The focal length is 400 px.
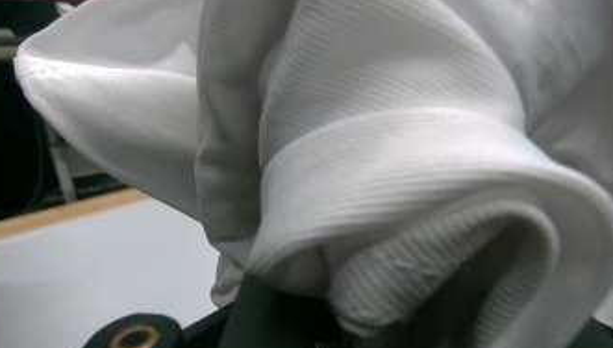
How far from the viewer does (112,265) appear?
37.6 centimetres

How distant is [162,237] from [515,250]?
407mm

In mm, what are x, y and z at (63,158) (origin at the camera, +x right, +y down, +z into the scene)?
(-884, -57, 1538)

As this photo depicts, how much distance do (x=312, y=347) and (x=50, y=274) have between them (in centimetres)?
38.3

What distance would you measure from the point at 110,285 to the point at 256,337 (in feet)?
1.093

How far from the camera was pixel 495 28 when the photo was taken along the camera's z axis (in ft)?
0.232

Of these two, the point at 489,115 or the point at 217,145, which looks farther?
the point at 217,145

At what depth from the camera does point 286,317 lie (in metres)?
0.067

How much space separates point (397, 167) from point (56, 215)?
1.719ft

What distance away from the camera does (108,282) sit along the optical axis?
0.354 meters

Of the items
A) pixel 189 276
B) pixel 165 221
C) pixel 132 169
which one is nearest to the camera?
pixel 132 169

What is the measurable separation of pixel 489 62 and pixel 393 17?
0.055 feet

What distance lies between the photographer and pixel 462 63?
0.061m

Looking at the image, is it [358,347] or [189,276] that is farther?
[189,276]

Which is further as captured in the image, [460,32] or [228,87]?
[228,87]

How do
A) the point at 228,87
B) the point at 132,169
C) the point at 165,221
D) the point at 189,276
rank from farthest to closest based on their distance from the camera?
1. the point at 165,221
2. the point at 189,276
3. the point at 132,169
4. the point at 228,87

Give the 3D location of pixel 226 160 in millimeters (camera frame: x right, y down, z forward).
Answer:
(-18, -3, 93)

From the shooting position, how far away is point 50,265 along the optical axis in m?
0.379

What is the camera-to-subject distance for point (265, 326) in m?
0.065

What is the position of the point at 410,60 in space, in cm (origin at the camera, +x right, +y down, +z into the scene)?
(1.6, -1.8, 6.2)

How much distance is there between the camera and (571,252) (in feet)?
0.168

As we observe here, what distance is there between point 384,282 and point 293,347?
1.8 cm

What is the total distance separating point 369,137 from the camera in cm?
6.0
